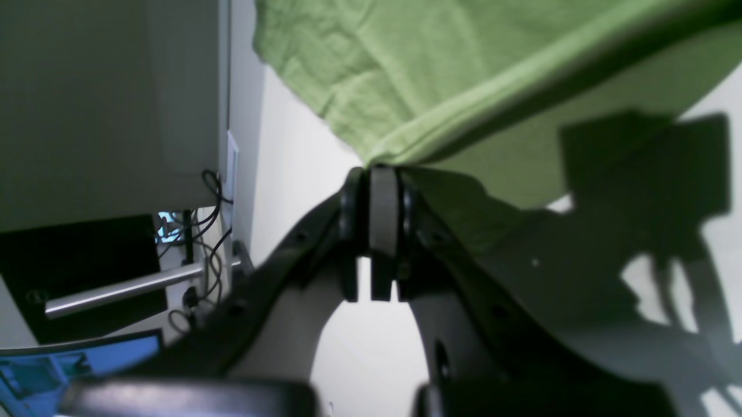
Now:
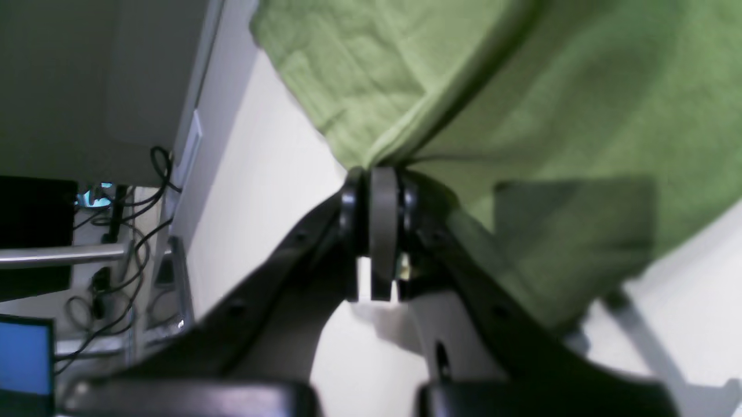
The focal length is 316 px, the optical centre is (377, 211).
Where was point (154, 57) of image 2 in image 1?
[186, 95]
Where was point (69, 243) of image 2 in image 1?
[158, 270]
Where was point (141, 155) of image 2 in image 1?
[195, 181]
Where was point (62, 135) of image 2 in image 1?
[133, 177]
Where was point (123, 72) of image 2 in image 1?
[166, 113]
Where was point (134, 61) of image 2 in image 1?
[173, 102]
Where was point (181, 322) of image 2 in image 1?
hidden
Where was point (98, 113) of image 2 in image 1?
[155, 152]
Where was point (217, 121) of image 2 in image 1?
[247, 134]
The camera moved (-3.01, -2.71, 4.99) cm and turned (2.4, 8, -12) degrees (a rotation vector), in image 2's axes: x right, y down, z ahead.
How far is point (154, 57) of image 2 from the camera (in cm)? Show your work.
Match in image 1: (186, 95)
Lens distortion: small
With the camera's turn undone = (186, 95) rotated by (-2.4, -8, 12) degrees = (155, 55)
Parallax in y = 55 - 57 = -2 px, too small to triangulate
Depth by eye ≈ 47.6 cm
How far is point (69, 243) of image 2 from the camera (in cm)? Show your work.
Match in image 1: (158, 270)
Lens distortion: small
With the camera's turn undone = (158, 270) rotated by (-2.4, -8, 12) degrees = (73, 234)
Parallax in y = 234 - 243 = -9 px, too small to triangulate
Depth by eye ≈ 99.3 cm
